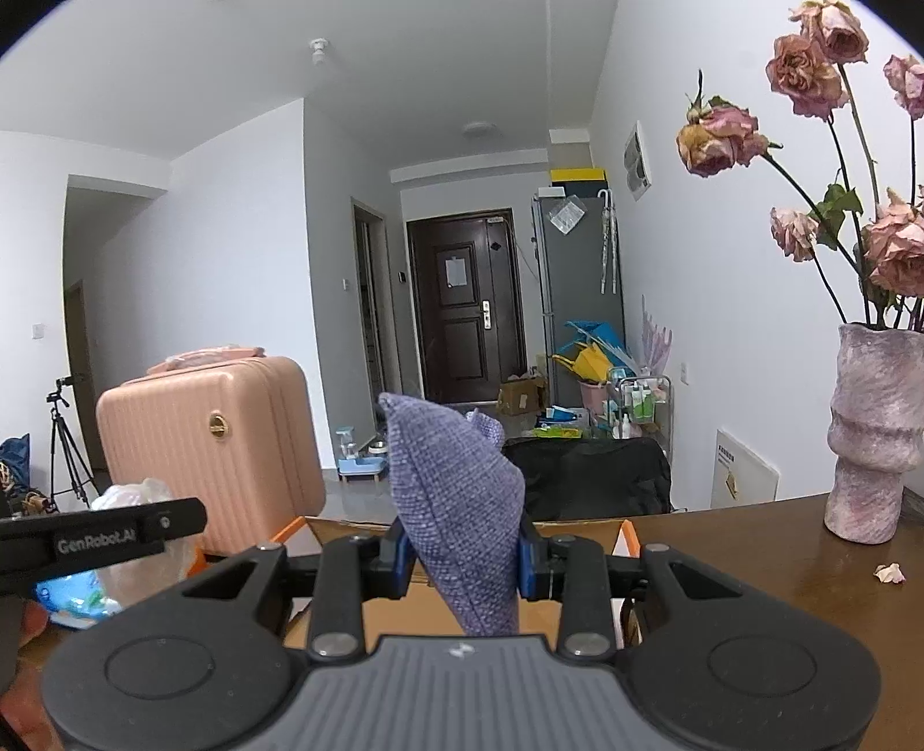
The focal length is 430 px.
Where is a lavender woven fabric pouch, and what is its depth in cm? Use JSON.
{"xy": [457, 494], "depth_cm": 10.2}
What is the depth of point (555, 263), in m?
2.74
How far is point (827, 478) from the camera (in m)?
0.65
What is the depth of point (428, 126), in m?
3.10
